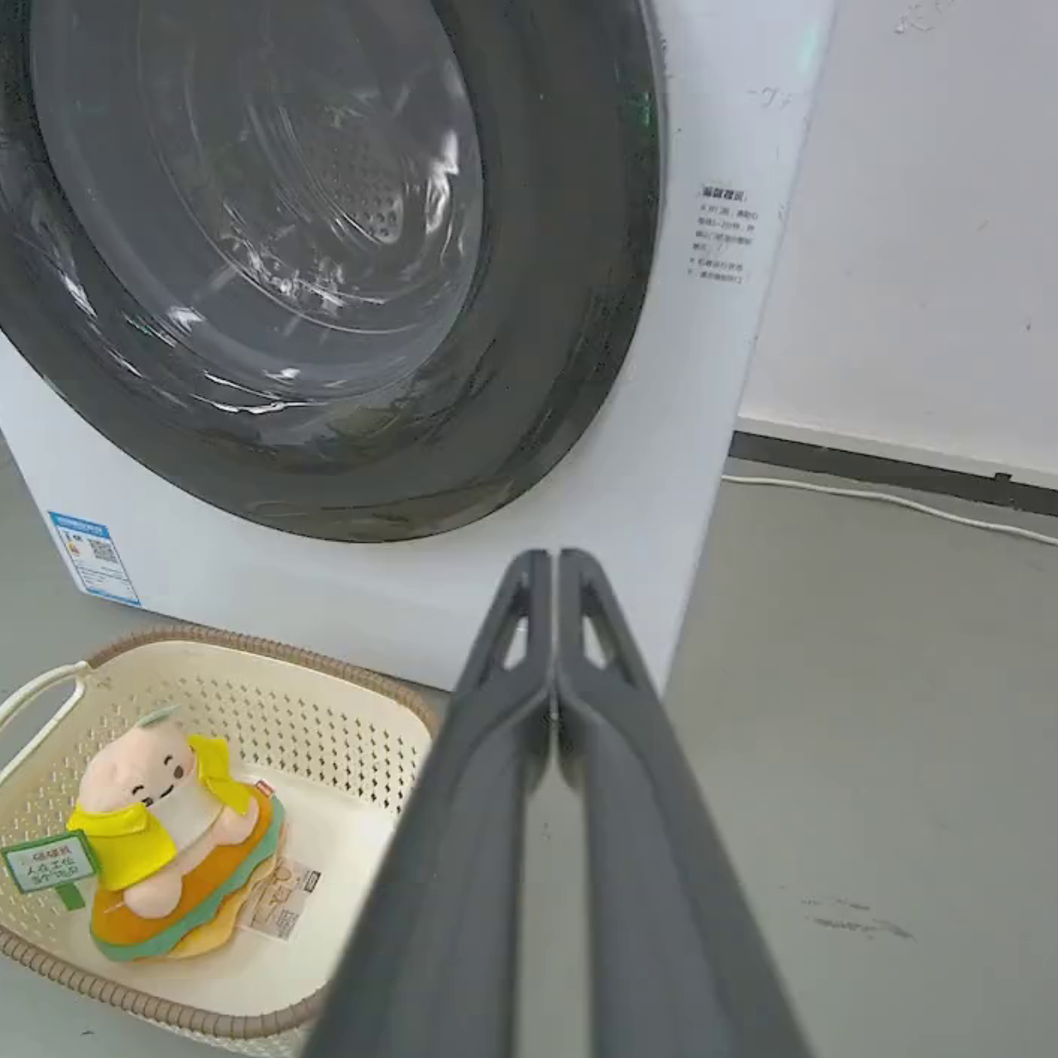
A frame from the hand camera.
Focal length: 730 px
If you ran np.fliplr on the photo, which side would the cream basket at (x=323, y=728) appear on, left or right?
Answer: Right
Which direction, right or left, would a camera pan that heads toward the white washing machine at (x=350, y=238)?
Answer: Left
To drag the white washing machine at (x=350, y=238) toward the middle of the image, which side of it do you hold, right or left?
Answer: Right
